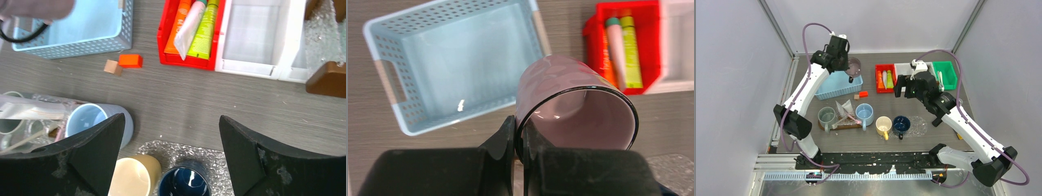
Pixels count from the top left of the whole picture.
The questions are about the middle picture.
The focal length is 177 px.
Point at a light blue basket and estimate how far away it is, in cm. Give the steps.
Location: (409, 110)
Edge pixels: (381, 81), (545, 31)
Apparent size = sqrt((545 - 381)**2 + (81 - 31)**2) = 171 px
Physical size ~ 30.0 cm
Depth = focal length * physical size / apparent size = 177 * 30.0 / 171 = 31.1 cm
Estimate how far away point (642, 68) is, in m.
0.366
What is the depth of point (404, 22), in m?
0.321
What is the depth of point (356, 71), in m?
0.379
